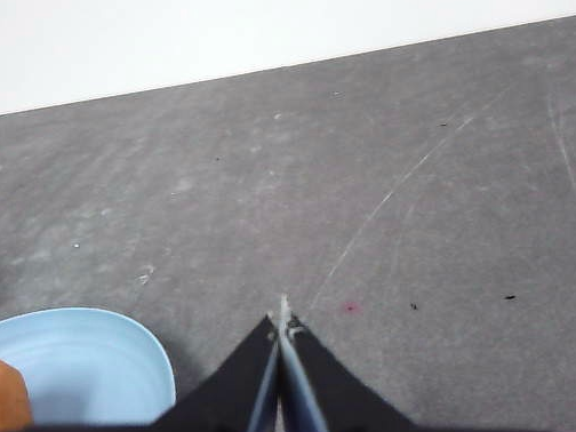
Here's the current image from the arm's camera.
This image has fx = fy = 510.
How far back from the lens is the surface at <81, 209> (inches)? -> 19.2
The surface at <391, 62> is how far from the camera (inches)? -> 26.8
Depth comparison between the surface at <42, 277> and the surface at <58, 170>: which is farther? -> surface at <58, 170>
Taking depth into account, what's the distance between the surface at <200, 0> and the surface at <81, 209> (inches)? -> 15.3
